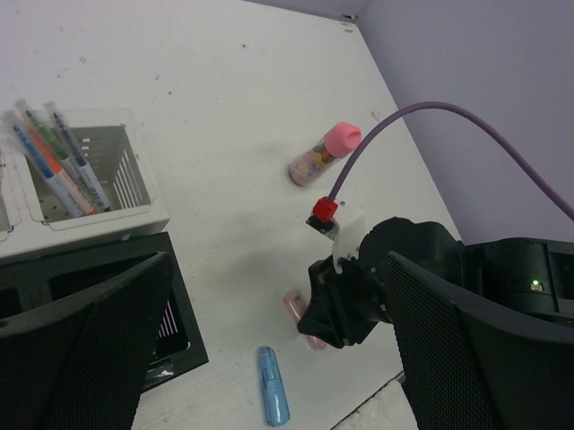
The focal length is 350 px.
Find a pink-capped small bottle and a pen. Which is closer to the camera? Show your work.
Pink-capped small bottle: pixel (342, 139), depth: about 45.5 cm
Pen: pixel (84, 167), depth: about 28.3 cm
Compare the depths: 28.3 < 45.5
Closer: pen
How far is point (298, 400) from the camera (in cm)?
42.5
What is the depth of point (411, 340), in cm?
11.7
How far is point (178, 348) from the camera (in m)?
0.283
